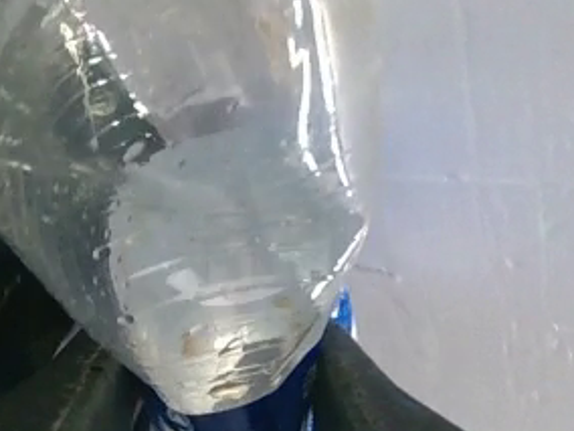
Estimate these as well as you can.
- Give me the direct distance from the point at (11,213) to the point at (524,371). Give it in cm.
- The distance is about 18.3 centimeters.
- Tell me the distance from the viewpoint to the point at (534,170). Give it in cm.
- Estimated at 16.5 centimeters.
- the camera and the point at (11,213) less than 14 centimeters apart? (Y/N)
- Y
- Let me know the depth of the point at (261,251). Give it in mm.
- Estimated at 101 millimeters.
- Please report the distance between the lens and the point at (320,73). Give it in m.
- 0.098 meters from the camera.
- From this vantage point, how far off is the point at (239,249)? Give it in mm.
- Depth: 100 millimeters.
